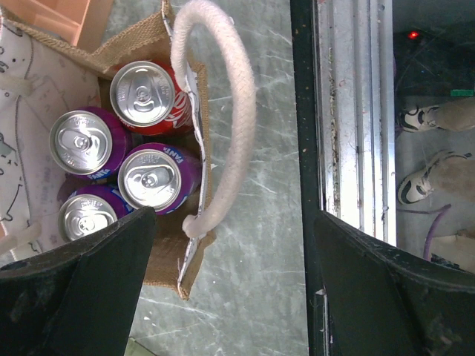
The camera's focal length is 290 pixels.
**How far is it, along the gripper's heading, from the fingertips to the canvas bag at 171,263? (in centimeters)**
2.5 cm in the pointing direction.

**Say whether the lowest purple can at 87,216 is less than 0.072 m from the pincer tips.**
No.

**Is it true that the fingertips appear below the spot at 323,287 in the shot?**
No.

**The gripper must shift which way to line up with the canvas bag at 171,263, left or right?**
left

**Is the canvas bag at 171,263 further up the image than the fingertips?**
No.

